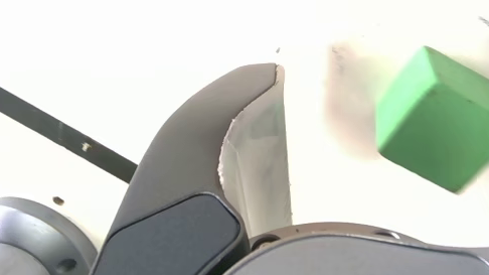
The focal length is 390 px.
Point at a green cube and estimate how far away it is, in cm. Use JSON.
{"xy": [446, 119], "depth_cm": 14.9}
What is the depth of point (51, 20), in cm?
21.0
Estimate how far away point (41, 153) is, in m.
0.259
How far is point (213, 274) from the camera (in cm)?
6.2
